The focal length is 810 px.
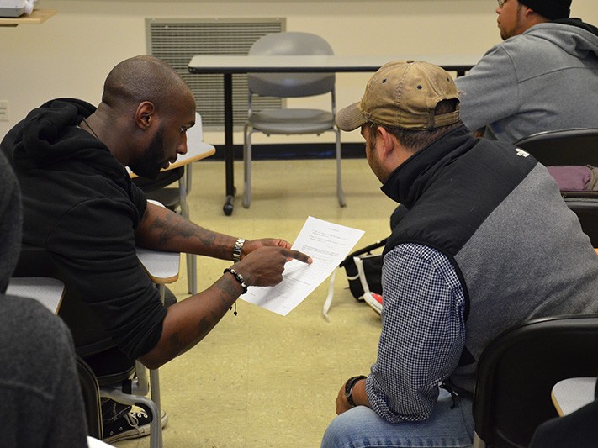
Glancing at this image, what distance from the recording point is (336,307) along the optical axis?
3287 mm

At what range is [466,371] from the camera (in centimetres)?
156

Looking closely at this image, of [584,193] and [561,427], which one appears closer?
[561,427]

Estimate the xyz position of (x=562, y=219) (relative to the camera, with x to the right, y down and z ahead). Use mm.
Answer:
(491, -8, 1510)

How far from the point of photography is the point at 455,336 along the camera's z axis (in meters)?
1.43

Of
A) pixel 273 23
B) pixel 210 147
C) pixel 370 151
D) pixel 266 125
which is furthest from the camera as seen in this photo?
pixel 273 23

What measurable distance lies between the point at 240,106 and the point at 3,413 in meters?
4.94

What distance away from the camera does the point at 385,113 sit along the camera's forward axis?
1602 millimetres

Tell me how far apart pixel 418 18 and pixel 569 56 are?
104 inches

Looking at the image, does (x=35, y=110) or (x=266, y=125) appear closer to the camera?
(x=35, y=110)

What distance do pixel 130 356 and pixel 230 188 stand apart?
9.30ft

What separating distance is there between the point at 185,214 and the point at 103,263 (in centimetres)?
153

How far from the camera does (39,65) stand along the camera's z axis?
5.23 m

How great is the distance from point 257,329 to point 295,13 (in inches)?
110

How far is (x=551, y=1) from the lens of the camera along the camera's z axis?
2.95 meters

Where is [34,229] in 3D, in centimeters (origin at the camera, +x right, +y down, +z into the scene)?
(-54, 1, 165)

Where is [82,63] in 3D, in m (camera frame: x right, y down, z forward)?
(-1.40, -1.04, 5.25)

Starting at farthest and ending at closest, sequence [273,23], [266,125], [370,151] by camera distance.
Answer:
[273,23] > [266,125] > [370,151]

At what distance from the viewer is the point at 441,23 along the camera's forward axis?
5318 mm

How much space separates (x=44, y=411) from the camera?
2.30 feet

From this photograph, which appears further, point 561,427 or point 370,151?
point 370,151

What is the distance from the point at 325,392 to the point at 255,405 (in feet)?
0.80

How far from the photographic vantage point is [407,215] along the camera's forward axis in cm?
147
